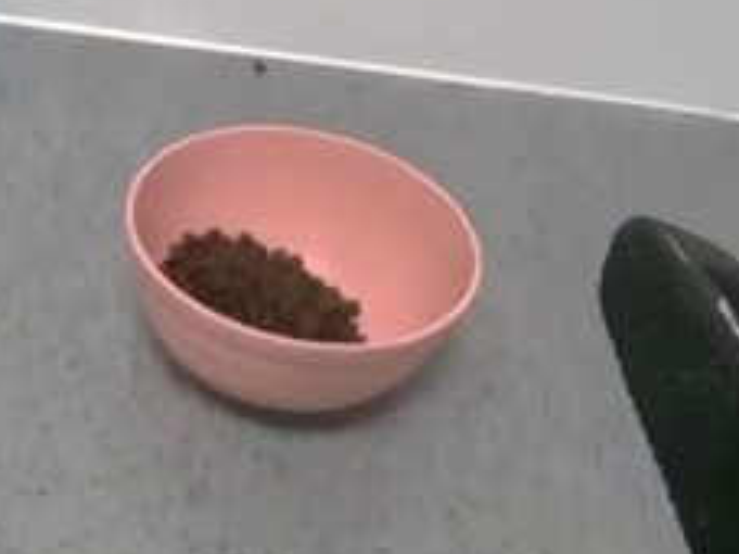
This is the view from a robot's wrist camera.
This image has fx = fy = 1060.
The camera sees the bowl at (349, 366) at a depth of 16 in.
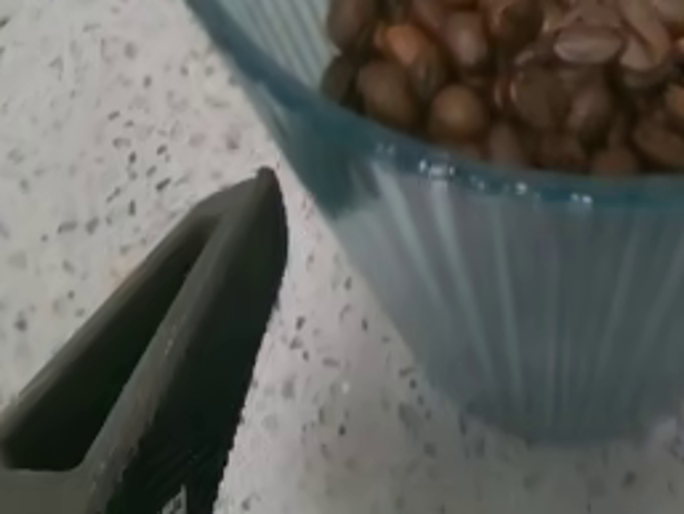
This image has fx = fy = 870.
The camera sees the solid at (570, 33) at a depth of 5 in.
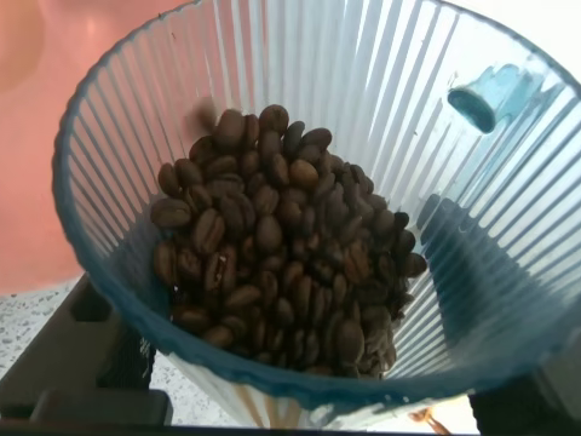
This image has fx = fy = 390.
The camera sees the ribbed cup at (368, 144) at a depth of 6 in.
